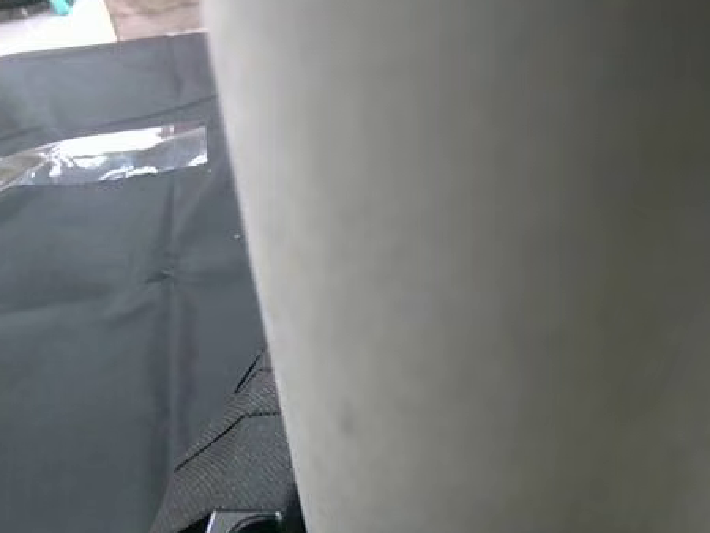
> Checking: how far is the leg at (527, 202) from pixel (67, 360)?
approx. 23.7 cm
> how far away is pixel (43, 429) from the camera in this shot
approx. 21.8 cm
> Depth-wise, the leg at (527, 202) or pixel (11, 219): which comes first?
the leg at (527, 202)
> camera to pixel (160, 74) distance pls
approx. 45.1 cm
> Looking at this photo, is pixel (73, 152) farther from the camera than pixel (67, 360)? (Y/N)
Y
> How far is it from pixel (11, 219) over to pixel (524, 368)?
approx. 32.9 cm
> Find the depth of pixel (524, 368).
approx. 4.4 cm
